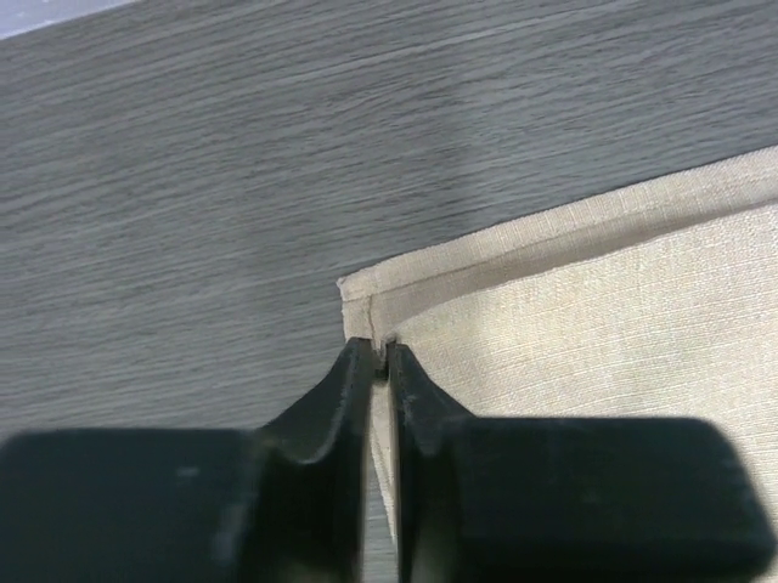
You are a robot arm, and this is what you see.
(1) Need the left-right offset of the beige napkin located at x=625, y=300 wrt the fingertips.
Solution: The left-right offset of the beige napkin located at x=625, y=300 with respect to the end effector is 8.5 centimeters right.
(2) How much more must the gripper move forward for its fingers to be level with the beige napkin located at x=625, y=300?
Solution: Looking down the gripper's axis, the fingertips are behind the beige napkin located at x=625, y=300 by 2.2 centimeters.
